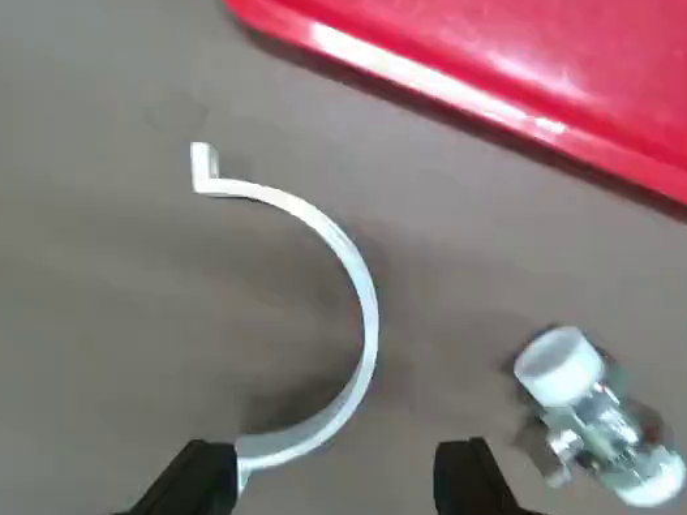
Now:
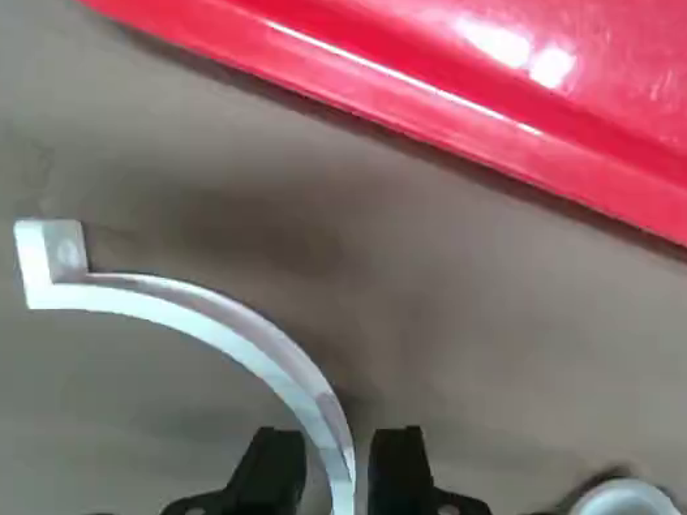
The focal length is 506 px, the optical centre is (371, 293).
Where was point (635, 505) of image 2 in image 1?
[557, 339]
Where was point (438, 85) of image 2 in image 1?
[427, 65]
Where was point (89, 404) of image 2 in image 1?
[210, 270]
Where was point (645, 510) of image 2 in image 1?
[563, 340]
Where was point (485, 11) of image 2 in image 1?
[456, 29]
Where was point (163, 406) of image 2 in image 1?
[257, 271]
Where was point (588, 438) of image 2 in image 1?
[530, 302]
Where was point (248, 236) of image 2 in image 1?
[316, 160]
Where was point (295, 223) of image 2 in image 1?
[345, 152]
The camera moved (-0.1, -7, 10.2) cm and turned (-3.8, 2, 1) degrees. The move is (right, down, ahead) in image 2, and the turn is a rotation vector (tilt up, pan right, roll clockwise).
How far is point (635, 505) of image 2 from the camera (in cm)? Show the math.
In image 1: (557, 339)
Lens distortion: small
Without the rotation = (557, 339) rotated by (3.8, -2, -1) degrees = (537, 302)
Shift in y = 302 − 505 = -203 px
Pixels from centre = 302 − 293 = 9 px
Depth = (focal length × move down − pixels from centre × move ahead) ÷ shift = (506 × (-7) − 9 × 10.2) ÷ (-203) = (-3542 − 91.8) ÷ (-203) = -3633.8 ÷ (-203) = 17.9 cm
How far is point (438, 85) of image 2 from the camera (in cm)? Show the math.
In image 1: (427, 65)
Lens distortion: small
Without the rotation = (427, 65) rotated by (3.8, -2, -1) degrees = (406, 23)
Shift in y = 23 − 85 = -62 px
Pixels from centre = 23 − 293 = -270 px
Depth = (focal length × move down − pixels from centre × move ahead) ÷ shift = (506 × (-7) − (-270) × 10.2) ÷ (-62) = (-3542 − (-2754)) ÷ (-62) = -788 ÷ (-62) = 12.7 cm
